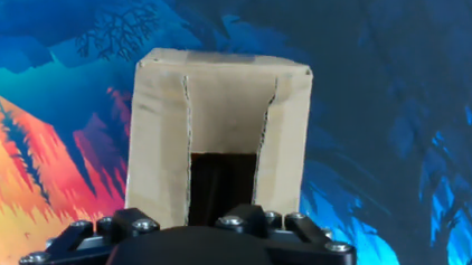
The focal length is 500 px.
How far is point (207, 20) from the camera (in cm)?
44.5
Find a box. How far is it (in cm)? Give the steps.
Pixel: (220, 104)
Edges: (131, 136), (305, 148)
Size in pixels = sqrt((305 - 131)^2 + (148 - 136)^2) = 174 px
Physical size ≈ 10.9 cm
Depth = focal length * physical size / size in pixels = 500 * 10.9 / 174 = 31.3 cm
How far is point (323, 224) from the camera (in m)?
0.470
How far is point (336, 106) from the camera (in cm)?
45.5
